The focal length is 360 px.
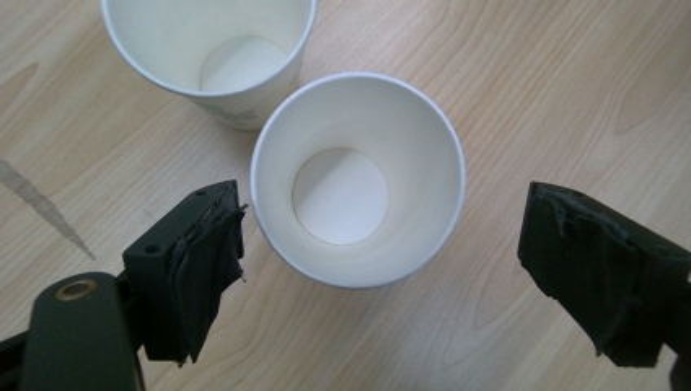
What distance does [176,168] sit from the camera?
190mm

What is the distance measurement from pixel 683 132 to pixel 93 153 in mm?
347

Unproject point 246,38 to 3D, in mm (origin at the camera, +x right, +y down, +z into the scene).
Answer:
(-56, -90, 201)

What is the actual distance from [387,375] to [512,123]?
0.529 ft

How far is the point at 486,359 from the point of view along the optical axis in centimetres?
19.5

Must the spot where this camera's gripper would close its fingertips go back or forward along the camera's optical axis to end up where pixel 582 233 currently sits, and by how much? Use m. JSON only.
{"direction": "back", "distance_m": 0.036}

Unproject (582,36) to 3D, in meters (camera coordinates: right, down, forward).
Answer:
(0.148, -0.099, 0.219)

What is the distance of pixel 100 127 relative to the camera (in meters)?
0.189

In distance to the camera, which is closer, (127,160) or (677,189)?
(127,160)

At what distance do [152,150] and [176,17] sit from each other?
2.83 inches

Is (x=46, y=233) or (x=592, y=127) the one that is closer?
(x=46, y=233)

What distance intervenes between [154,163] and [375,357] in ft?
0.520

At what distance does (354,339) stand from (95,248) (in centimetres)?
14.4

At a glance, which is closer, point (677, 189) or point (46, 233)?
point (46, 233)

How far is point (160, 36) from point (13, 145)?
111 mm

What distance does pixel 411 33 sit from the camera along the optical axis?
0.687ft

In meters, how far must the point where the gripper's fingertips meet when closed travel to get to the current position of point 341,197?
0.077

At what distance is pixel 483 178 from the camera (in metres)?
0.205

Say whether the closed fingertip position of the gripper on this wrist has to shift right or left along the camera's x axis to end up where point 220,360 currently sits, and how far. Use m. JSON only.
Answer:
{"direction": "left", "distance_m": 0.075}

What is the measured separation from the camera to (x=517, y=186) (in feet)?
0.677

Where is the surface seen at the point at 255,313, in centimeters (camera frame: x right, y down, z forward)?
(-4.8, 6.2, 18.7)

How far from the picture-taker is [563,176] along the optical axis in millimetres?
210

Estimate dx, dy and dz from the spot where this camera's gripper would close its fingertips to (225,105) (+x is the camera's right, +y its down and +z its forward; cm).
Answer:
(-5.2, -4.0, 1.3)

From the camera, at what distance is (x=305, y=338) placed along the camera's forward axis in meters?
0.188

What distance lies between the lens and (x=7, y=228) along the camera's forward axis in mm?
180
